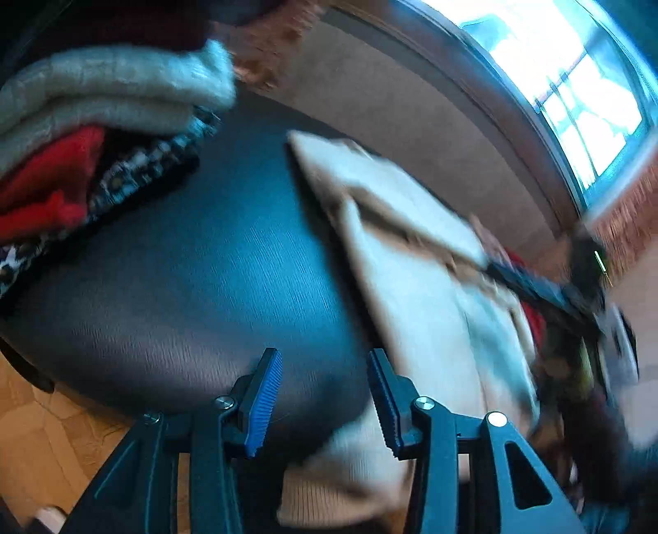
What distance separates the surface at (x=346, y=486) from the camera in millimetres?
88 millimeters
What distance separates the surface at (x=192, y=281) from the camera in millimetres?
132 millimeters
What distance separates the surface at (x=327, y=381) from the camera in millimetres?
140 millimeters
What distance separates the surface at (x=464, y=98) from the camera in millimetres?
514 millimeters
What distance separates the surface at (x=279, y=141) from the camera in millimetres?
282 millimeters
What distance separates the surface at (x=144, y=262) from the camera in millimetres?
120 millimeters
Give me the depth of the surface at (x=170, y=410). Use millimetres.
89 millimeters
